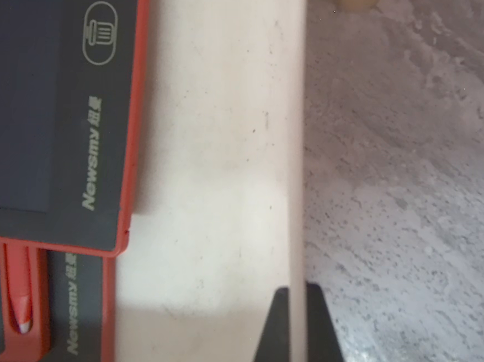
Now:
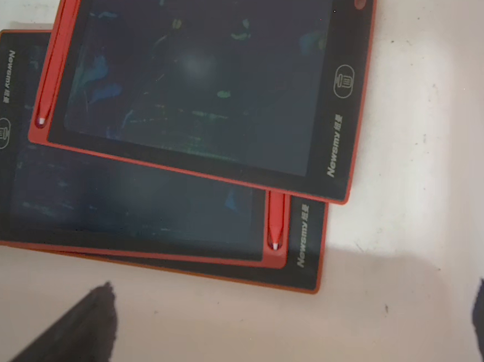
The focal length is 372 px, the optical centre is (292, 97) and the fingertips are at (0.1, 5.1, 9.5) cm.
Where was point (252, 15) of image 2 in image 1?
out of view
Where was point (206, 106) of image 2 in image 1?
out of view
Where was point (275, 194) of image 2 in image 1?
[10, 244]
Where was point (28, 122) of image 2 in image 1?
out of view
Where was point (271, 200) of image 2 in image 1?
[8, 253]
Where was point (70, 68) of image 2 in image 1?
out of view
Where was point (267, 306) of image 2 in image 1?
out of view
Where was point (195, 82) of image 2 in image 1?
out of view
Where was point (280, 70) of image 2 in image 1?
out of view
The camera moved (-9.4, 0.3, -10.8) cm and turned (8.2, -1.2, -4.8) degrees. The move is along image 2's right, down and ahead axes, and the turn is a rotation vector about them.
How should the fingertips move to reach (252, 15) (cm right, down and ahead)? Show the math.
In image 1: out of view, so can't triangulate
Depth ≈ 25.4 cm
Right of the camera ≈ -2.7 cm
Down from the camera ≈ -5.2 cm
Offset = (right, down, depth) - fingertips = (-2.7, -5.2, 25.4) - (0.1, 5.1, 9.5) = (-2.8, -10.3, 15.9) cm
Would the fingertips close on that exact spot? no
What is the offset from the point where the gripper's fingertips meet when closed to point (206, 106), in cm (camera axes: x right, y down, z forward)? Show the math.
In image 1: out of view, so can't triangulate
Depth ≈ 24.8 cm
Right of the camera = (x - centre x) × depth / focal length = (206 - 292) × 24.8 / 372 = -5.7 cm
Down from the camera = (y - centre y) × depth / focal length = (106 - 97) × 24.8 / 372 = 0.6 cm
Offset = (right, down, depth) - fingertips = (-5.7, 0.6, 24.8) - (0.1, 5.1, 9.5) = (-5.8, -4.5, 15.3) cm
Would the fingertips close on that exact spot? no
